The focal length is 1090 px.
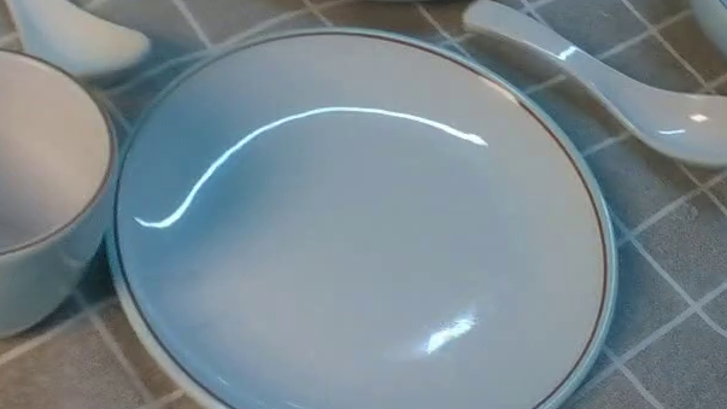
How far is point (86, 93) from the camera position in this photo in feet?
1.08

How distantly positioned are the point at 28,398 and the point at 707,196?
275 mm

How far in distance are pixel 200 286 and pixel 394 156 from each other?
0.312 ft

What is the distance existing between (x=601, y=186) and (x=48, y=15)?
0.738ft

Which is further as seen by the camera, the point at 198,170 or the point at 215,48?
the point at 215,48

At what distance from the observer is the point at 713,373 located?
40.1cm

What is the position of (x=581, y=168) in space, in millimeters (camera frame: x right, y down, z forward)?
(86, -14, 422)

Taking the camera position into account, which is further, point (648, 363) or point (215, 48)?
point (215, 48)

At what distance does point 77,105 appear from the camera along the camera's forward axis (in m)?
0.33

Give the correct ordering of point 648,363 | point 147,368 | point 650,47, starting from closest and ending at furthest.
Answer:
1. point 147,368
2. point 648,363
3. point 650,47

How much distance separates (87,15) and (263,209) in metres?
0.10

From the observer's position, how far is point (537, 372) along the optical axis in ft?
1.23

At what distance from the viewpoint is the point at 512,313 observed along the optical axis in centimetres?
38.9

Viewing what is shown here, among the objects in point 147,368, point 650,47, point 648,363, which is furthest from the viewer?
point 650,47

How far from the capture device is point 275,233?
1.291 ft

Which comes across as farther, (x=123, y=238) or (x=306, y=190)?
(x=306, y=190)

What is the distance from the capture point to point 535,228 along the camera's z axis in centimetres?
41.3

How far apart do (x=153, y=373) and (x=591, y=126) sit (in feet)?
0.69

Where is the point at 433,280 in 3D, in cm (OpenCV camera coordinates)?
(2.5, 2.8, 39.5)

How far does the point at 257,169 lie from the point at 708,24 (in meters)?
0.23

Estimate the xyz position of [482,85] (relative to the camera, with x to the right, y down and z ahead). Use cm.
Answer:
(4.8, -4.8, 43.8)

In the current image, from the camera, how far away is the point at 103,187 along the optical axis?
0.31m

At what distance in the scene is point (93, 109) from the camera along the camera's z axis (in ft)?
1.08
